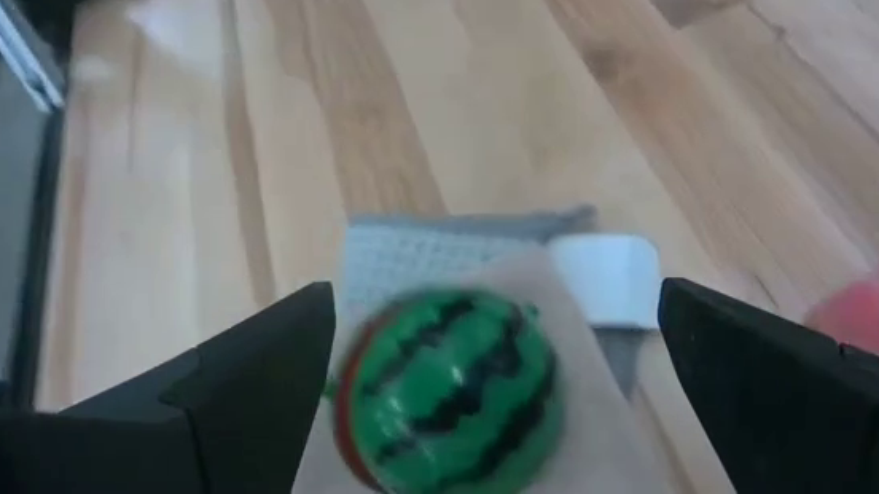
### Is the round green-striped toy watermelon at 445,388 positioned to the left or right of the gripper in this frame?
left

